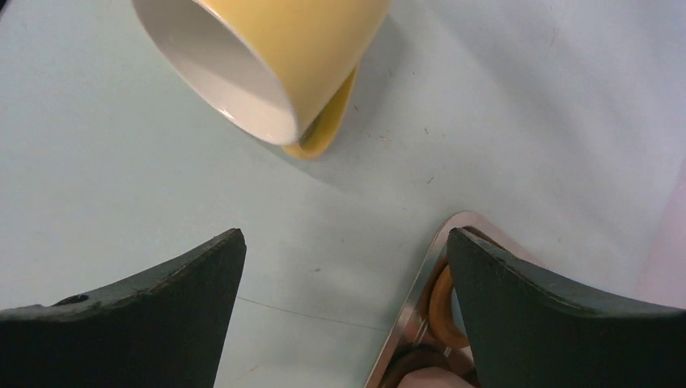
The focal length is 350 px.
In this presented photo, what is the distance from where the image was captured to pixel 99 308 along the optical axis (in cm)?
6.7

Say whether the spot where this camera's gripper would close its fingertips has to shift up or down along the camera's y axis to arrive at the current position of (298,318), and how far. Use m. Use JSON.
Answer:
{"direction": "down", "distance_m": 0.063}

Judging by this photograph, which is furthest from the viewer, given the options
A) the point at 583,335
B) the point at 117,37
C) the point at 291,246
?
the point at 291,246

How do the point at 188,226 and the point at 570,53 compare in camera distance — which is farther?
the point at 570,53

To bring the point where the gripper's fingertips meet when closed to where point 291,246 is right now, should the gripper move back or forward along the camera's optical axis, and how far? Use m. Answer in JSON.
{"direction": "forward", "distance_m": 0.064}

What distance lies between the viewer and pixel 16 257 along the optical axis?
5.84 inches

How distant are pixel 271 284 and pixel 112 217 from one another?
0.302ft

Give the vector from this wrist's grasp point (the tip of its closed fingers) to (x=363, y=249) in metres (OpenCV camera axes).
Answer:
(0.013, 0.020, 0.093)

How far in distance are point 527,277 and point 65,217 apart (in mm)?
185

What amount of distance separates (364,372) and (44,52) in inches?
10.45

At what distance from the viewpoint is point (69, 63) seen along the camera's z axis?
0.147 meters

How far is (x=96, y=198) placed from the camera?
0.159 meters

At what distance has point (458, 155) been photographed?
27.5 cm

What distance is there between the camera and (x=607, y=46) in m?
0.364

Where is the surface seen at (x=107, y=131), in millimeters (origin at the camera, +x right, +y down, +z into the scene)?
(-109, -29, 157)

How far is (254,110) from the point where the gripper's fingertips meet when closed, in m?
0.080

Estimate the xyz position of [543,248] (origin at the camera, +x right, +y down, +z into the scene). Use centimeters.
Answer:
(20.7, 5.6, 36.3)

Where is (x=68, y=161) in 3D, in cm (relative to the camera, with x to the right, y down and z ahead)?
(-12.2, -1.5, 15.2)

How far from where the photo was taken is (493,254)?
10.9 cm

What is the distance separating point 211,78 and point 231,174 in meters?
0.050

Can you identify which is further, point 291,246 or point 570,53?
point 570,53

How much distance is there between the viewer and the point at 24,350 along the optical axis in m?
0.052

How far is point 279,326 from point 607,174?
41.7cm

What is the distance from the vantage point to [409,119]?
0.245 metres

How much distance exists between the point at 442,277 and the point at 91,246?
230 millimetres

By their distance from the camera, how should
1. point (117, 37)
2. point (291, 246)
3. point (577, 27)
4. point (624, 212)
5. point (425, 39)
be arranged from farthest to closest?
point (624, 212)
point (577, 27)
point (425, 39)
point (291, 246)
point (117, 37)
